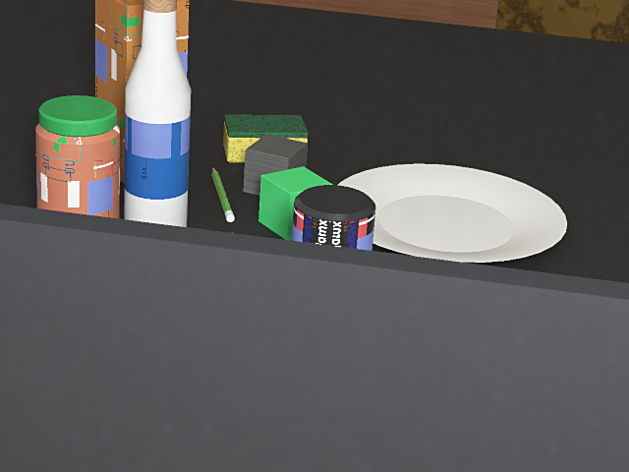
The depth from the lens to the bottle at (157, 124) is 4.2 ft.
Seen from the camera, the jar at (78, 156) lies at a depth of 4.1 ft.
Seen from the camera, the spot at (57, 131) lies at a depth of 4.0 ft.
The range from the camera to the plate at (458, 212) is 4.7 ft.
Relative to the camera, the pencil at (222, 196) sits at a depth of 4.7 ft.
